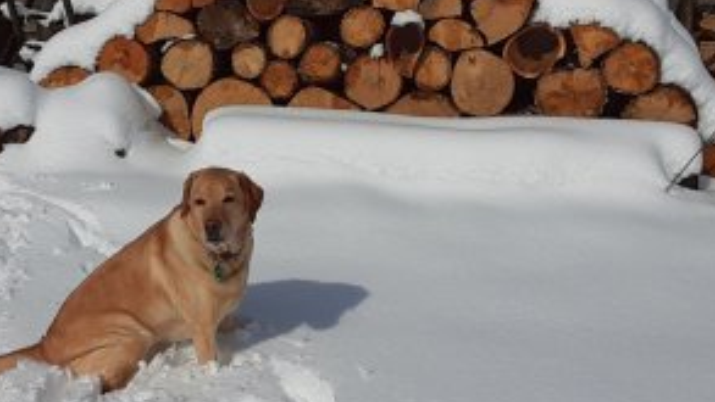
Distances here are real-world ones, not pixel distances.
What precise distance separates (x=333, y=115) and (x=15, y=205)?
194cm

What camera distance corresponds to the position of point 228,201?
9.98ft

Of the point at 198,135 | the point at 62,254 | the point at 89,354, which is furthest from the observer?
the point at 198,135

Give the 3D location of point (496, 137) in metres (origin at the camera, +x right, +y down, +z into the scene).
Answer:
(0.76, -0.35, 5.28)

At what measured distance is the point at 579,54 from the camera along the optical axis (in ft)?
18.9

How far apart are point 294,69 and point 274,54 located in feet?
0.52

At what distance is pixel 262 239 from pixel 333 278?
0.60 metres

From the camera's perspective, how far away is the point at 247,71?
614cm

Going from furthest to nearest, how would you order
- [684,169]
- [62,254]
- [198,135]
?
1. [198,135]
2. [684,169]
3. [62,254]

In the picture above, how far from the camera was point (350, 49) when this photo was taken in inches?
241

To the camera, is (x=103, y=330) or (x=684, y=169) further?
(x=684, y=169)

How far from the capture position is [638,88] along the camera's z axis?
5.74 meters

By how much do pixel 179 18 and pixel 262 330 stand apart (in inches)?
125

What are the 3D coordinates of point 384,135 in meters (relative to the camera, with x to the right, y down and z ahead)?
(0.14, -0.37, 5.29)

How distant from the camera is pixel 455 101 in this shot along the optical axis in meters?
5.92

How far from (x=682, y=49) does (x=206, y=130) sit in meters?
2.87

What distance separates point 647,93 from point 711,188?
66 cm

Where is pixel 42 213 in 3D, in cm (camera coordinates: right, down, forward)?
(-160, 6, 472)

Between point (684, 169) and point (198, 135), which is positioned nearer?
point (684, 169)

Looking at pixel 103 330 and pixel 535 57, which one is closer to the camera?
pixel 103 330

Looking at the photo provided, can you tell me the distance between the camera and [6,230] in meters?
4.47

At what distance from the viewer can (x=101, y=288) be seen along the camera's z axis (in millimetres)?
3119

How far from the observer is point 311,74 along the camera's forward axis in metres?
6.09
